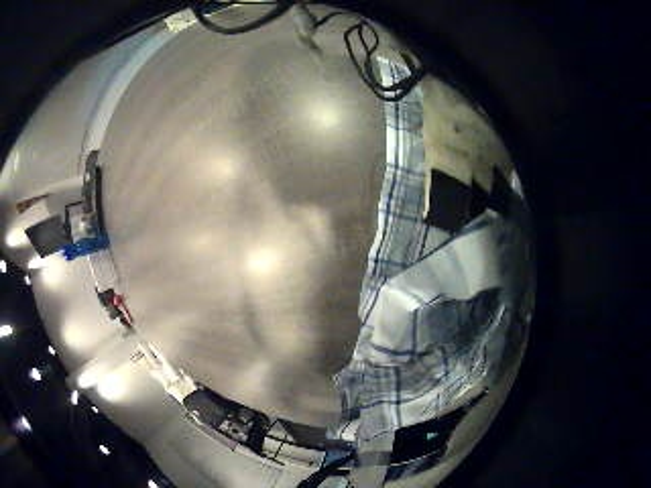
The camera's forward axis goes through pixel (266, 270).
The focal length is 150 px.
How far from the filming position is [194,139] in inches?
5.07

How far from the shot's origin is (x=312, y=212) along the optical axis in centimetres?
10.8

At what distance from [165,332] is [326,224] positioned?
478mm

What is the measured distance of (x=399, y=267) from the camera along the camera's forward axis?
0.264ft

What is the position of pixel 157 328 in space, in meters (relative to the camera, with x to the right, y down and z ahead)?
(-0.345, 0.186, 0.406)

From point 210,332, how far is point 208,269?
0.397 feet

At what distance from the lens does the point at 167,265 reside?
0.230 meters

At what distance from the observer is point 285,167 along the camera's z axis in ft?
0.341

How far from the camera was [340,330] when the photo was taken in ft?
0.422

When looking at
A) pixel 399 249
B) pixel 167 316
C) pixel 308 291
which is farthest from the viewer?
pixel 167 316

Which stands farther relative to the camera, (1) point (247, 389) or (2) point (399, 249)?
(1) point (247, 389)

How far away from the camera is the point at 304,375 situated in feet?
0.566

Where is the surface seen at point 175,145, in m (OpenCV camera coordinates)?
(-0.116, -0.164, 0.143)

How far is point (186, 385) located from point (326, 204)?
7.960ft

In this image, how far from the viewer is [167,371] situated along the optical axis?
180.1 cm

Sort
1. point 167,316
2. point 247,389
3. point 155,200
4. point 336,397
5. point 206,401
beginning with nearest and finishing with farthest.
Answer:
point 336,397 < point 155,200 < point 247,389 < point 167,316 < point 206,401

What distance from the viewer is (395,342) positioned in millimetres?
89

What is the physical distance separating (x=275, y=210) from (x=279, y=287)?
7.0 cm

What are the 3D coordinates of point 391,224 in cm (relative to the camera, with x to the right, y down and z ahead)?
(8.6, -3.1, 8.2)

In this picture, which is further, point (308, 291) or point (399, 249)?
point (308, 291)

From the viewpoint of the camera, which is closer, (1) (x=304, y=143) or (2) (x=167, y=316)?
(1) (x=304, y=143)

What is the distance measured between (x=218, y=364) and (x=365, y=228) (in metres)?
0.334

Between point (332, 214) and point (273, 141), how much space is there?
0.076m
